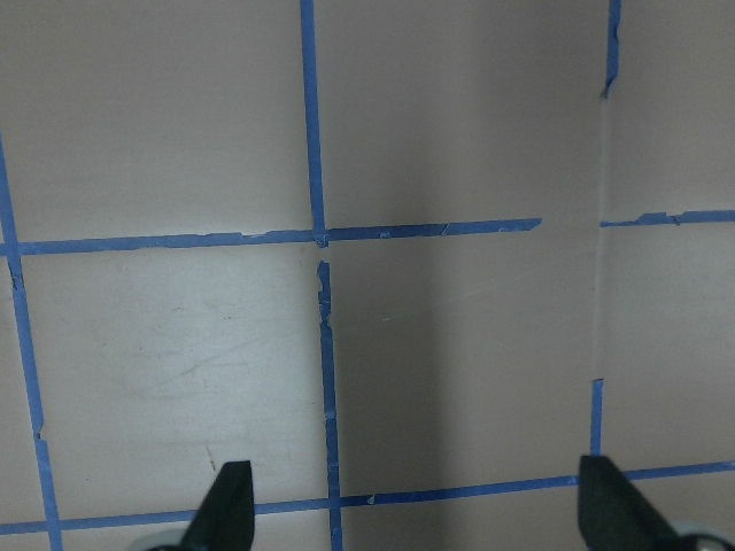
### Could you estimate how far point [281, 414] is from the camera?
approx. 45.7 centimetres

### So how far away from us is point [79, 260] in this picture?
approx. 41.9 centimetres

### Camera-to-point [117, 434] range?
approx. 44.6 centimetres

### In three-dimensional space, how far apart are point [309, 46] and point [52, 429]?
approx. 37.6 centimetres

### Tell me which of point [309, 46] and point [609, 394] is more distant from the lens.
point [609, 394]

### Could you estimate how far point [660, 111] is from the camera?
approx. 44.1 centimetres

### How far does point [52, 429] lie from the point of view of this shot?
approx. 44.0 centimetres

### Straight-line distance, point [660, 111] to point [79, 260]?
approx. 48.8 centimetres

